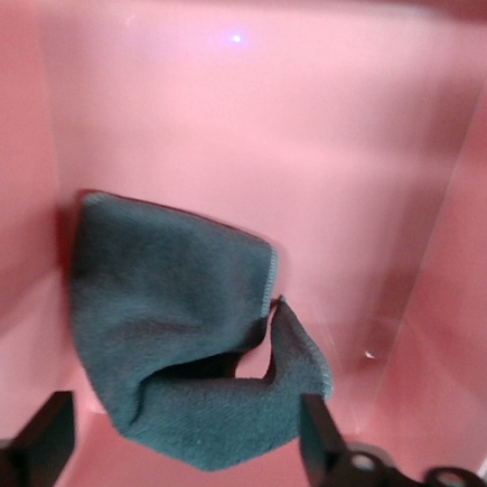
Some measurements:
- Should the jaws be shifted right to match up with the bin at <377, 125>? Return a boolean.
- True
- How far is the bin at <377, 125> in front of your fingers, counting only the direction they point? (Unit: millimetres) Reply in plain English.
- The remaining forward travel before the fingers are even with the bin at <377, 125> is 74 mm.
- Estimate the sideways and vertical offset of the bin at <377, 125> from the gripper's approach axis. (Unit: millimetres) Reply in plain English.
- The alignment correction needed for the bin at <377, 125> in gripper coordinates is 94 mm to the right and 117 mm up.
